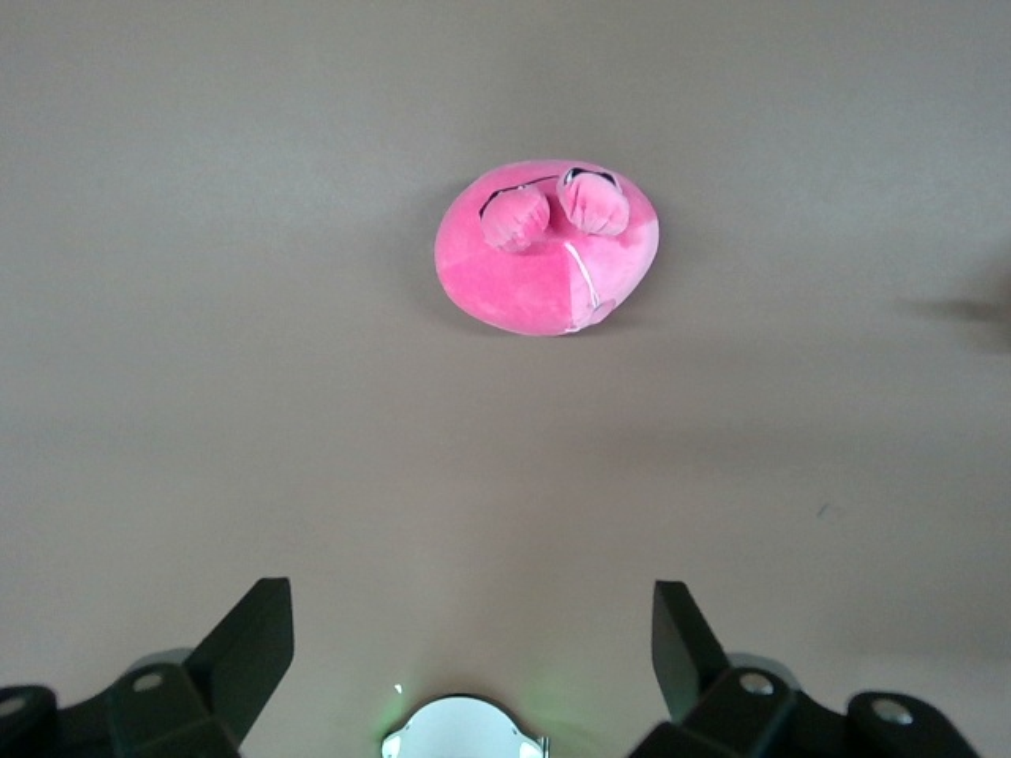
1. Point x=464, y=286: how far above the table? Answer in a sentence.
Point x=464, y=286 is 0.099 m above the table.
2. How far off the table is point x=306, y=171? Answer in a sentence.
Measured up from the table, point x=306, y=171 is at 0.000 m.
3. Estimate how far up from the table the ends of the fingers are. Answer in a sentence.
The fingertips are 0.475 m off the table.
